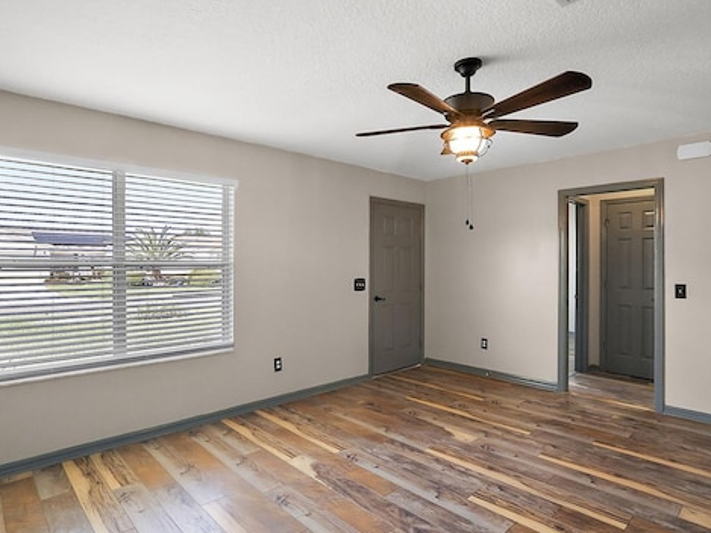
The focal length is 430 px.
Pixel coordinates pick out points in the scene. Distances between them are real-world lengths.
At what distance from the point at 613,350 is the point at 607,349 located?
68 mm

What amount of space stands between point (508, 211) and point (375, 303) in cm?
186

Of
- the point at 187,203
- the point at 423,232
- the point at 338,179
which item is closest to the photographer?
the point at 187,203

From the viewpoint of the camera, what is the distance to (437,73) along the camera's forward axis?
102 inches

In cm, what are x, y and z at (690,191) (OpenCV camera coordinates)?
(289, -65, 390)

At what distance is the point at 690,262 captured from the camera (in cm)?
389

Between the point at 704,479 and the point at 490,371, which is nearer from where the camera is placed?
the point at 704,479

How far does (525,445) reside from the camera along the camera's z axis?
10.7ft

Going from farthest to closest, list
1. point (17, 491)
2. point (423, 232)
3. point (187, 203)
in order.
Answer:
point (423, 232), point (187, 203), point (17, 491)

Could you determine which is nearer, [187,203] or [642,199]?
[187,203]

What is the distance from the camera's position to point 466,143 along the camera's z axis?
93.6 inches

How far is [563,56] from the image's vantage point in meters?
2.40

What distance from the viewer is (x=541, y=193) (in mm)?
4803

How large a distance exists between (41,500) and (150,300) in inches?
58.0

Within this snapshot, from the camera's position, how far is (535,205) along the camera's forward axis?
191 inches

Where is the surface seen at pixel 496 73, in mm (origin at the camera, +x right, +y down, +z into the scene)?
(817, -1130, 2583)

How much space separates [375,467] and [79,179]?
2.89m

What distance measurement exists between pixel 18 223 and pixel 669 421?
528 centimetres

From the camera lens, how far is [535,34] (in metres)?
2.16

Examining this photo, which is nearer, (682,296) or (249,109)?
(249,109)

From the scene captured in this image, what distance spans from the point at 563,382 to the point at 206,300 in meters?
3.73

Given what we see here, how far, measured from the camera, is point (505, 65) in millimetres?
2488

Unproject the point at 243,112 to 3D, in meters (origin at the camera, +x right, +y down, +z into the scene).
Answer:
(-0.84, -1.14, 3.16)
